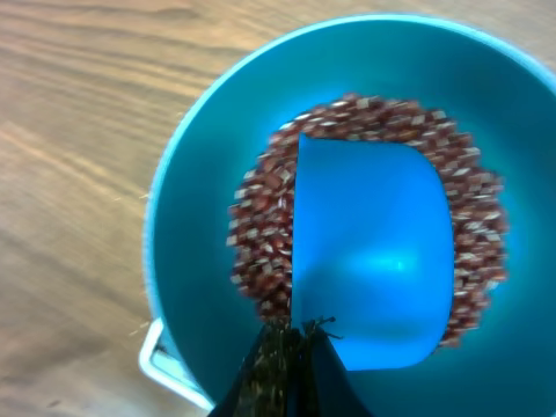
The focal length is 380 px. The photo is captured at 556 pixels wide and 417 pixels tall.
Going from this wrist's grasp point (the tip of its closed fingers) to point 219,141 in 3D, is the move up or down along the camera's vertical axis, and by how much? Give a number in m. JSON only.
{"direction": "up", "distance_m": 0.063}

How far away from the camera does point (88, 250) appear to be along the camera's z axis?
0.869 ft

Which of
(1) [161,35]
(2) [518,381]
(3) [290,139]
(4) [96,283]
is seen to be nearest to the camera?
(2) [518,381]

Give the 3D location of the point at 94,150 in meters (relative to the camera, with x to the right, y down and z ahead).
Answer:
(-0.122, -0.039, 0.258)

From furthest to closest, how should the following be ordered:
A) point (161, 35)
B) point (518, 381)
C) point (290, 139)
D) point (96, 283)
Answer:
1. point (96, 283)
2. point (161, 35)
3. point (290, 139)
4. point (518, 381)

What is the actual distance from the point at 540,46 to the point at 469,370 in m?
0.182

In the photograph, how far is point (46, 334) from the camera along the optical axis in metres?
0.276

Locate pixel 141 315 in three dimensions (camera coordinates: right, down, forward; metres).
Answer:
(-0.092, 0.073, 0.262)

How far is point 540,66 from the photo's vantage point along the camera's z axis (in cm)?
20.3

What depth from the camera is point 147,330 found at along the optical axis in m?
0.262

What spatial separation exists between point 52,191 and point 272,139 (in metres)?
0.172

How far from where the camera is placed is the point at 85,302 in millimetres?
269

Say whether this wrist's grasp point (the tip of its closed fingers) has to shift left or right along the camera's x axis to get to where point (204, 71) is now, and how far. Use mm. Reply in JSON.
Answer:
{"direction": "left", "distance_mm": 52}

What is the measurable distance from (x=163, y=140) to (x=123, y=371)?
16.2 cm

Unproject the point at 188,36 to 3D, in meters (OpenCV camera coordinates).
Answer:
(-0.056, -0.109, 0.240)

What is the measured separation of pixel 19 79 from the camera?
0.865ft

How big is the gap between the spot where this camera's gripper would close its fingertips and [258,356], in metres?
0.024

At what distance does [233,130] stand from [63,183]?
159mm

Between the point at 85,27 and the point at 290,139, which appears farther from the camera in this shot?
the point at 85,27

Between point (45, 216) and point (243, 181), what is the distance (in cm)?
16.3

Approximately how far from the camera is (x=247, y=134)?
177 mm

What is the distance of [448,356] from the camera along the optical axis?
0.160 metres

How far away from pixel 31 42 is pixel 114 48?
59 millimetres

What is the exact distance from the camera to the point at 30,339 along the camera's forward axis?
0.279m

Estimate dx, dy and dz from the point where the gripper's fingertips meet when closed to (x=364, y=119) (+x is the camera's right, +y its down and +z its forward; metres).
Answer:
(0.035, -0.076, 0.080)

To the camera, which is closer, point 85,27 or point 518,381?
point 518,381

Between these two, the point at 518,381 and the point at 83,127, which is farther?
the point at 83,127
